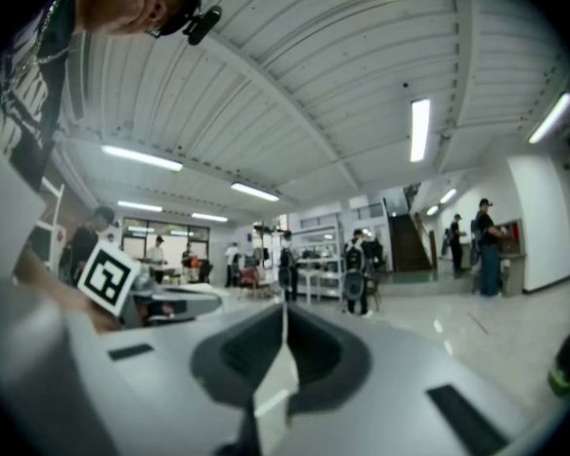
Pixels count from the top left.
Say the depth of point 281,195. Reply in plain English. It's 4.11 m away.
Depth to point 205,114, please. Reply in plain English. Somewhere near 1.46 m.
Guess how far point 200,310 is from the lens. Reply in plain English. About 0.18 m from the camera.
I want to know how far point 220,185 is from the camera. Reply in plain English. About 3.33 m from the camera.
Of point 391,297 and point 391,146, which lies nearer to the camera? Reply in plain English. The nearer one is point 391,146.
